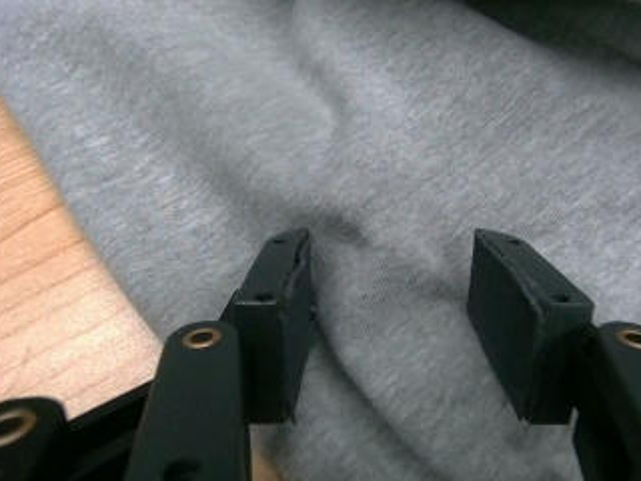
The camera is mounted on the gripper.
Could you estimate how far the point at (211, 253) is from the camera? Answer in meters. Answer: It's about 0.098m away.
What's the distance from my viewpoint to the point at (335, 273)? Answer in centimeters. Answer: Around 9.5cm.
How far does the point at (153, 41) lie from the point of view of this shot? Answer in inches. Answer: It's about 4.9in away.
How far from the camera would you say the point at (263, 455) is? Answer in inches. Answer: Depth: 3.3in.
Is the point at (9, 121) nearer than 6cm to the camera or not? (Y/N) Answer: N
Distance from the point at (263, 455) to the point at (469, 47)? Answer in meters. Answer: Around 0.120m.
